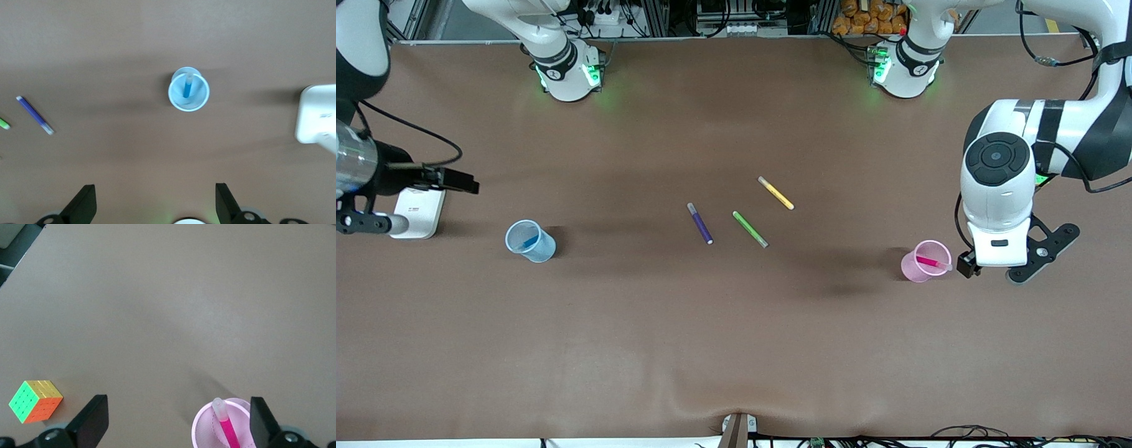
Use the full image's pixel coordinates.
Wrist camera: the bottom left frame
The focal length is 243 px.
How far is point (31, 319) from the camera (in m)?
0.606
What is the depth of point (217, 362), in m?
0.435
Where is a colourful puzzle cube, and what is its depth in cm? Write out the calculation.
Position in the image: (36, 401)
Opposite edges: (18, 389), (52, 413)
Apparent size = √((52 − 18)² + (413 − 389)²) = 42 px
Actual size ≈ 8.3 cm
Distance from the camera = focal length × actual size ÷ apparent size = 243 × 8.3 ÷ 42 = 48.0 cm
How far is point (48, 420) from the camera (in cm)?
52.3
